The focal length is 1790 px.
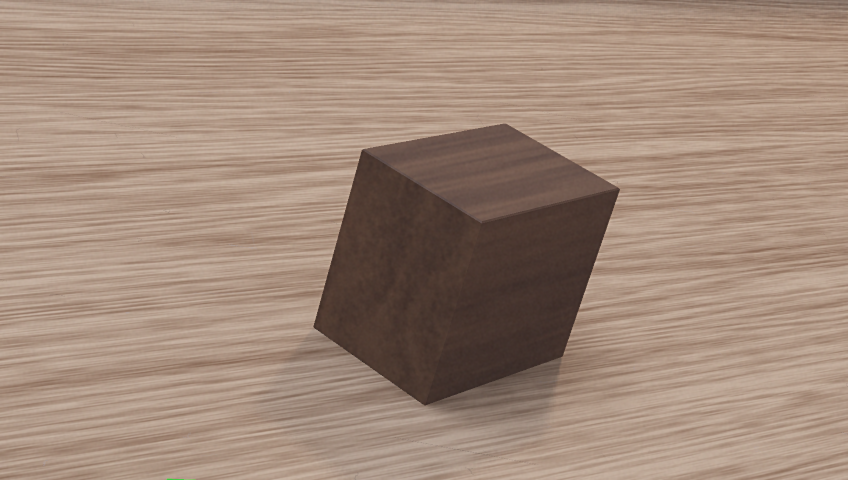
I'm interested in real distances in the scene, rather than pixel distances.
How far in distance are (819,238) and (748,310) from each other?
0.11 m

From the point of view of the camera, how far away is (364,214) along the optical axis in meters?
0.59

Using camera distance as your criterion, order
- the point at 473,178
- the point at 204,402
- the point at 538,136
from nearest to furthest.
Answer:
the point at 204,402 → the point at 473,178 → the point at 538,136

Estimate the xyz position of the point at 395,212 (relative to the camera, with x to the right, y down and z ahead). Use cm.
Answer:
(-0.9, -0.9, 58.3)

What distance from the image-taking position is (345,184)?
2.409 feet

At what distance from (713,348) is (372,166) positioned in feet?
0.58

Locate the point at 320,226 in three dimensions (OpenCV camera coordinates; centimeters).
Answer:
(-4.0, -0.5, 69.2)

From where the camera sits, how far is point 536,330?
2.040 feet

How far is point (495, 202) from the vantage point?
0.58 m

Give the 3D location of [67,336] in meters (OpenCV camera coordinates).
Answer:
(-0.113, 0.031, 0.569)

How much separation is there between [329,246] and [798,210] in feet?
0.90

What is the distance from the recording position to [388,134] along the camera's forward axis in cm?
79.6

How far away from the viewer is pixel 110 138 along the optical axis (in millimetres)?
713

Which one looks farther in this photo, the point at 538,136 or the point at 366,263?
the point at 538,136

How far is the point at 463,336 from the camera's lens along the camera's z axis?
0.59 metres

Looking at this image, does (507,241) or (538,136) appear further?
(538,136)

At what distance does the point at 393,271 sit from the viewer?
1.930 ft

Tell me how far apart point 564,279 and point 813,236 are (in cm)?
24.3

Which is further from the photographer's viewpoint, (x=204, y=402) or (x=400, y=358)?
(x=400, y=358)

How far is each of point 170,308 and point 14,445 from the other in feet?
0.35

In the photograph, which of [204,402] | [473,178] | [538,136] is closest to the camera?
[204,402]

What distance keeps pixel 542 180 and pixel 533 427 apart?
8.3 cm

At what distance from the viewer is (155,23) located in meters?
0.84
